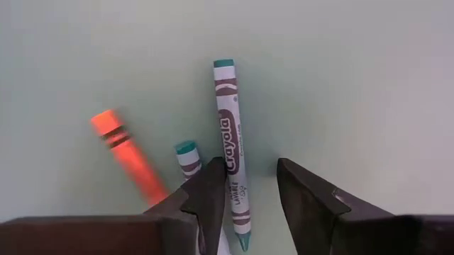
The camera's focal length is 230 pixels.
Would a rule saying the gripper must be to the right of the orange crayon at [128, 155], in the camera's view, be satisfied? Answer in JSON.
Answer: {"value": "yes"}
Which way in the image would the orange crayon at [128, 155] need to slide to cover the teal crayon at [233, 151], left or right? Answer in JSON.
Answer: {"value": "right"}
